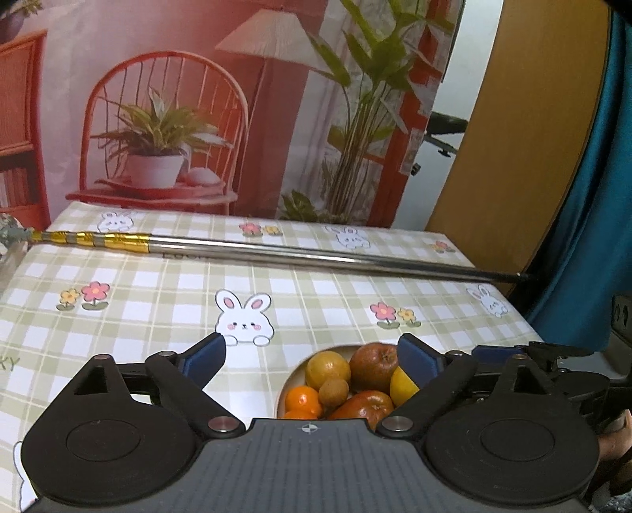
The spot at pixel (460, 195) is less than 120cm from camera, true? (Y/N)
Y
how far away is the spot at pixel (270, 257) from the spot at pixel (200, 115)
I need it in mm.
396mm
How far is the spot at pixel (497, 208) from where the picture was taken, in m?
0.625m
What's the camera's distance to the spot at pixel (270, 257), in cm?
44.1cm
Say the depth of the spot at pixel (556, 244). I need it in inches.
22.3in
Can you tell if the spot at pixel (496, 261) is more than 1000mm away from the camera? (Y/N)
N
